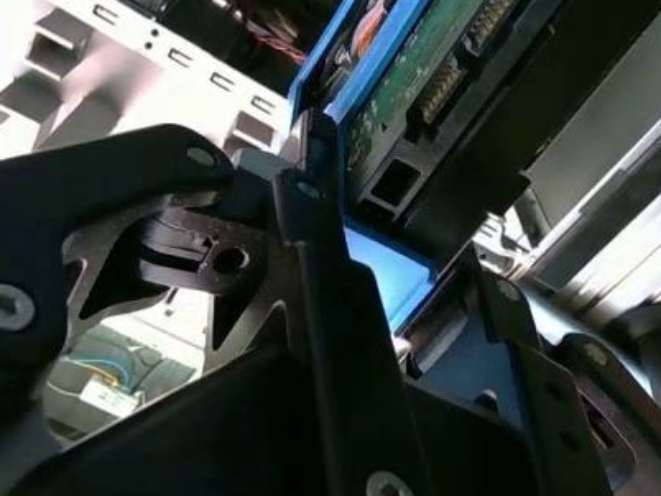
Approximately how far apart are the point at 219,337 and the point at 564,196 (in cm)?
29.7

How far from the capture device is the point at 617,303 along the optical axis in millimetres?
592

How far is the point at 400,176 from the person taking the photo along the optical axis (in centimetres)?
12.9

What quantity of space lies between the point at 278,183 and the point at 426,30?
0.163 feet

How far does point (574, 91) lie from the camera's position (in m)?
0.117

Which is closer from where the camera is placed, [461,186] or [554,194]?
[461,186]

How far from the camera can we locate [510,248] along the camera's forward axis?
1.180 feet

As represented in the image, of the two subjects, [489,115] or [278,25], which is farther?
[278,25]

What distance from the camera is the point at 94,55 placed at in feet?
1.547

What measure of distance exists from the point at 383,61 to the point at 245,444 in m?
0.102

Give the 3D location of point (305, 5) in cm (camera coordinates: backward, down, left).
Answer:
(-42.1, -15.9, 1.7)

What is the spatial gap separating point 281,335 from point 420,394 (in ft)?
0.069

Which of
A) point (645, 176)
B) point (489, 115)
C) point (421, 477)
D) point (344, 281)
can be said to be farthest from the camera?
point (645, 176)

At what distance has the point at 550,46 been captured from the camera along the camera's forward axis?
0.367 feet

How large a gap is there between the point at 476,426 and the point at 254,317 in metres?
0.037

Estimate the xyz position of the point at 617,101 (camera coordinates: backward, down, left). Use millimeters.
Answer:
(-373, -85, -166)

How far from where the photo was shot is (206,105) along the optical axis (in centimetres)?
49.0

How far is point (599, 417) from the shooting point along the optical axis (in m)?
0.115

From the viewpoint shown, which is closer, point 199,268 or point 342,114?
point 199,268

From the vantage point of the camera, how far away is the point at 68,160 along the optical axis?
92 millimetres

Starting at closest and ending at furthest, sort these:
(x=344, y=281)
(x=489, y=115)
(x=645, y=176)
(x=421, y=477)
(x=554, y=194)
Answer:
(x=421, y=477)
(x=344, y=281)
(x=489, y=115)
(x=645, y=176)
(x=554, y=194)

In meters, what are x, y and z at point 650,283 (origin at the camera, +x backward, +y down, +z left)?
(-0.578, 0.031, -0.283)

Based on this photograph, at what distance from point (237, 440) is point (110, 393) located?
6.354ft
